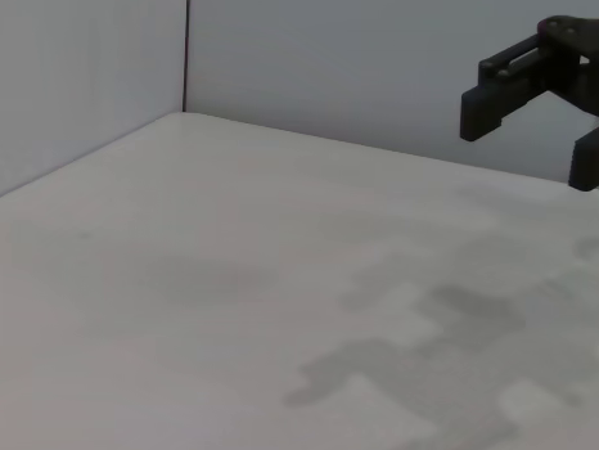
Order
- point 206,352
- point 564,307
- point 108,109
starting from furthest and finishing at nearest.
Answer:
point 108,109 > point 564,307 > point 206,352

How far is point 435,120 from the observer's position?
715mm

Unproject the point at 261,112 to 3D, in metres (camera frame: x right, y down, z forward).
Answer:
(-0.036, -0.107, 0.748)

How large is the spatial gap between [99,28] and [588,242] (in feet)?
1.284

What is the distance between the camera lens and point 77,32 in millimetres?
562

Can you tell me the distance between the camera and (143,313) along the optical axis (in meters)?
0.415

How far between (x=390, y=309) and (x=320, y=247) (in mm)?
83

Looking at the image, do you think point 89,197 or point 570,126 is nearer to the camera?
point 89,197

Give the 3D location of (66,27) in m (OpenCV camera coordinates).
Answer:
(-0.163, -0.138, 0.548)

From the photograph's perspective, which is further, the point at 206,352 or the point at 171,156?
the point at 171,156

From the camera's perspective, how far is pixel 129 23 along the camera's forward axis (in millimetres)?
630

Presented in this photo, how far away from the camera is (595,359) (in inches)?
16.85

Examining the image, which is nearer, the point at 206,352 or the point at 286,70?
the point at 206,352

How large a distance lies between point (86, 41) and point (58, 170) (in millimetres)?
97

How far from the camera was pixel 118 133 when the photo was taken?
25.75 inches

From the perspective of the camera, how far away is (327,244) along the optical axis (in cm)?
52.3

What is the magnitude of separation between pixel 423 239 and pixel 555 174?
0.220 m

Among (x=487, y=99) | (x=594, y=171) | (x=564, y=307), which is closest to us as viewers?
(x=594, y=171)

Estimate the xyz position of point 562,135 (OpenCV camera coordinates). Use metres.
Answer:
(0.228, -0.078, 0.698)

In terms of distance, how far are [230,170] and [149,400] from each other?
0.307m

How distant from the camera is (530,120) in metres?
0.699

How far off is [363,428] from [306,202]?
26.2 cm

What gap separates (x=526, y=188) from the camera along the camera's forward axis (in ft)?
2.210
